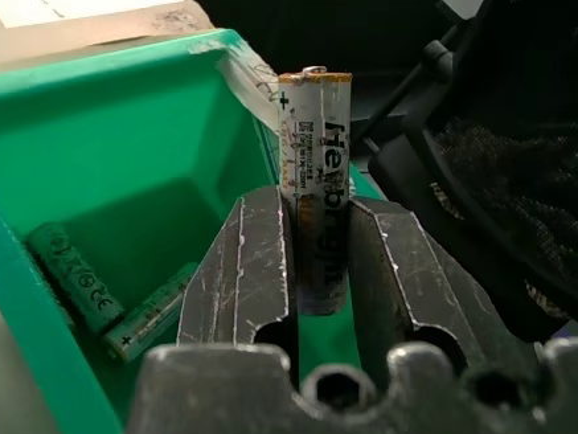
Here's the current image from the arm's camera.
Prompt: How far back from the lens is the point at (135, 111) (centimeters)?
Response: The depth of the point at (135, 111) is 21.4 centimeters.

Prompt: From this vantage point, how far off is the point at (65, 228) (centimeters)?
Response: The point at (65, 228) lies at roughly 21.8 centimeters from the camera.

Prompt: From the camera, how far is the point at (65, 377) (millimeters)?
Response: The point at (65, 377) is at a depth of 124 millimeters.

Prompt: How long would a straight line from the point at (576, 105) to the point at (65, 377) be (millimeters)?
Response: Straight-line distance, the point at (576, 105) to the point at (65, 377): 801 millimeters.

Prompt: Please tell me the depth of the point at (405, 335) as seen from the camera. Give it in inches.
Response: The depth of the point at (405, 335) is 2.5 inches.

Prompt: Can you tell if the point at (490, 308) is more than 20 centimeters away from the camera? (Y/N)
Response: N.

